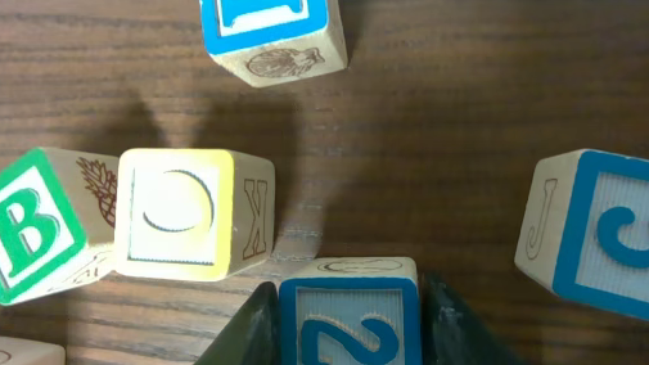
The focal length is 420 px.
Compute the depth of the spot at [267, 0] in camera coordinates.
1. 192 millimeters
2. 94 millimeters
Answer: 2
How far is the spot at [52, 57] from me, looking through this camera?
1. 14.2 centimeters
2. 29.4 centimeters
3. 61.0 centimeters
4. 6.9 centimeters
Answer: 1
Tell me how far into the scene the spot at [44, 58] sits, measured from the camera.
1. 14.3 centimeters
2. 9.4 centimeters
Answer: 1
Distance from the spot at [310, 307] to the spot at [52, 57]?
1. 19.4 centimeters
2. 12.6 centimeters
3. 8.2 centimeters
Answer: 2
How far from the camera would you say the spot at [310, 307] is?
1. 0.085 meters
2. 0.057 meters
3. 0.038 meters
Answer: 1
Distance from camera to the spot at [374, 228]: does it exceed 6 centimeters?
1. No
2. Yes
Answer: 2
